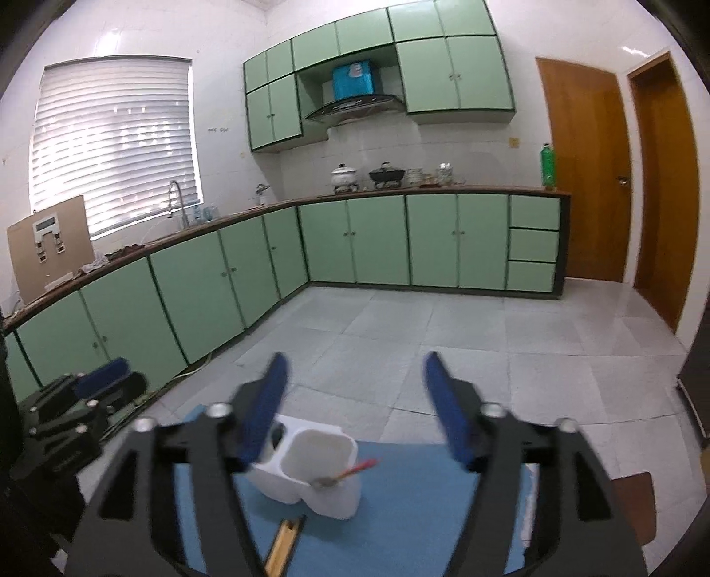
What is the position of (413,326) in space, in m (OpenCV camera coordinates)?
(0.345, 0.214, 1.633)

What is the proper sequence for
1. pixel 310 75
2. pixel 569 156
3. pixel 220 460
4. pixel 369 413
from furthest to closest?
1. pixel 310 75
2. pixel 569 156
3. pixel 369 413
4. pixel 220 460

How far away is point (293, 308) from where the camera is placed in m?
2.066

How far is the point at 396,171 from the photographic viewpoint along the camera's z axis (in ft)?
6.483

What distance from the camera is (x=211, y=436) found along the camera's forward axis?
0.069m

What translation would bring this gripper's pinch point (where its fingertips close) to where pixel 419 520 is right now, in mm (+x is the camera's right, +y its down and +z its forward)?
(77, 250, 114)

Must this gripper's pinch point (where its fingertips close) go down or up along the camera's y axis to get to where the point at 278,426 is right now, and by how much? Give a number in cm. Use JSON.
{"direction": "down", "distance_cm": 12.2}

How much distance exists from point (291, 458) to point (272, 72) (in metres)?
2.784

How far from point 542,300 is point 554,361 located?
716 millimetres

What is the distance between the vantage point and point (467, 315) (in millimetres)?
1646

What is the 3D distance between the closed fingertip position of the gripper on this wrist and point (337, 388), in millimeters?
1167

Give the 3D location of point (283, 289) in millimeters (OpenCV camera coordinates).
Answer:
(-585, -18, 2106)

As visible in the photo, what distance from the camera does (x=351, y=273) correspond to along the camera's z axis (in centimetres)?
225.9

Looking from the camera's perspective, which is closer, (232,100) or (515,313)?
(515,313)

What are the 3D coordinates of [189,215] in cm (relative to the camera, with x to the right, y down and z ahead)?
(-129.1, -58.0, 174.9)

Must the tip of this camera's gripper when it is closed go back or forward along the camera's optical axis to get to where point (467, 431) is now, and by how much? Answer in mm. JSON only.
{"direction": "back", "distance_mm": 50}

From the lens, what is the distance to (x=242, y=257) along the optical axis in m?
1.676

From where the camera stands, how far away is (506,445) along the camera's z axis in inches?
2.64

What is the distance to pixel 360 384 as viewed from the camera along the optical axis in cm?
122.3

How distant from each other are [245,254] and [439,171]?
1.460 metres

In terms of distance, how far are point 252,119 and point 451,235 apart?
2.116m

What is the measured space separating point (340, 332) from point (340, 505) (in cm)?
143.6

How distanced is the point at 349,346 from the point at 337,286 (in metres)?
0.925

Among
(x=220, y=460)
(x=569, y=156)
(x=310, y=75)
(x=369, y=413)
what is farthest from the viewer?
(x=310, y=75)

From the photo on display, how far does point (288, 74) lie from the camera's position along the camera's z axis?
1.776m

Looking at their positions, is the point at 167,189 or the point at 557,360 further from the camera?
the point at 167,189

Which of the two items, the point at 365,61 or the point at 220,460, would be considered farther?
the point at 365,61
